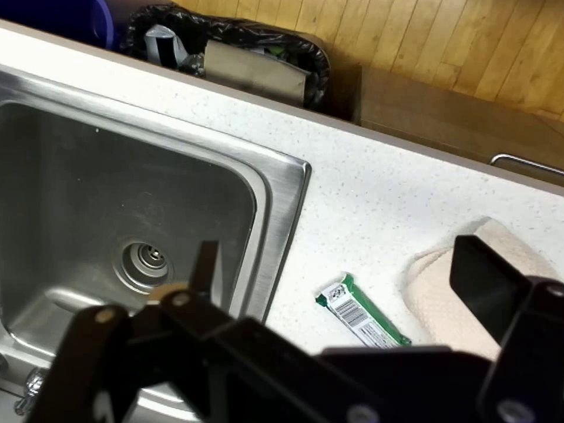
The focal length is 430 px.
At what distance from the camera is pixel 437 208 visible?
1.507ft

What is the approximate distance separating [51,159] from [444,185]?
1.516ft

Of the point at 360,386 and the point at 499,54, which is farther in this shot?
the point at 499,54

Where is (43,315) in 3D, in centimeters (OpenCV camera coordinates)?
(-36.4, 15.8, 63.7)

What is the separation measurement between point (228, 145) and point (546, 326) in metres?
0.39

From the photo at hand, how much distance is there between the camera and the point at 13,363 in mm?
666

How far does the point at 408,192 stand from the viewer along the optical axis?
1.502ft

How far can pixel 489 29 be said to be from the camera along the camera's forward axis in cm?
106.9

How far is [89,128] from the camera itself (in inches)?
19.44

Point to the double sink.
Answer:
[281,176]

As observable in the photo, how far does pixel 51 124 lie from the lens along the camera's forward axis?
1.642 ft

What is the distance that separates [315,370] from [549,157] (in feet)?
2.89

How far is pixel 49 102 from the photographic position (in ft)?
1.54

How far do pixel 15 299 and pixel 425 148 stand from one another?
1.942 feet

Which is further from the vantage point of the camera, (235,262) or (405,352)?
(235,262)

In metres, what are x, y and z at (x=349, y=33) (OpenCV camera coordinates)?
(0.172, -0.456, 1.119)

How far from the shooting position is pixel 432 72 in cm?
113.2

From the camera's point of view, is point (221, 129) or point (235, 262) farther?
point (235, 262)
